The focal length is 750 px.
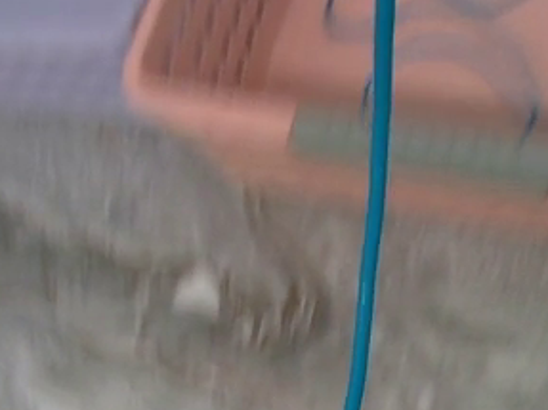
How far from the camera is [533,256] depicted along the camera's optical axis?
0.915ft

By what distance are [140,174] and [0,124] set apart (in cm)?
8.4

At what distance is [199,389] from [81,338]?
6.0cm

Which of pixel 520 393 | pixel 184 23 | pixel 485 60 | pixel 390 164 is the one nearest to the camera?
pixel 390 164

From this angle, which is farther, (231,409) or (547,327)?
(231,409)

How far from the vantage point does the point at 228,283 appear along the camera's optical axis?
311 millimetres

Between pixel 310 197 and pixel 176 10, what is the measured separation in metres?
0.089

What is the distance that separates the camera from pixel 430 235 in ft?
0.965

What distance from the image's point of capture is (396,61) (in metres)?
0.330

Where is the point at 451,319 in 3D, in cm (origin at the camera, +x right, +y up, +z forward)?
(6.8, -4.4, 27.7)

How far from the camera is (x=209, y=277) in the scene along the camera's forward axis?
0.314m

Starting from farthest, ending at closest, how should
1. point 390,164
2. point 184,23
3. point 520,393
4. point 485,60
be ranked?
point 485,60
point 184,23
point 520,393
point 390,164

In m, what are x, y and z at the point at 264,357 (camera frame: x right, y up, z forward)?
(-0.004, -0.061, 0.292)

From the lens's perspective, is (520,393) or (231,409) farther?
(231,409)

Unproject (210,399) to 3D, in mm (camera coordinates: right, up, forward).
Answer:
(-25, -77, 291)

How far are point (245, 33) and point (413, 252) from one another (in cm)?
11.7

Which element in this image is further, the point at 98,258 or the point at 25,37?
the point at 98,258

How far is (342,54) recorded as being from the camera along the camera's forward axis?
13.35 inches

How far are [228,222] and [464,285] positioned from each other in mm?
104

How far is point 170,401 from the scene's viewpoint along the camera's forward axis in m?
0.295

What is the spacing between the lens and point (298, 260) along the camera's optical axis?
306mm

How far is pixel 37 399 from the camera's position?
1.024 ft

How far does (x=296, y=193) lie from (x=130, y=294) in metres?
0.083
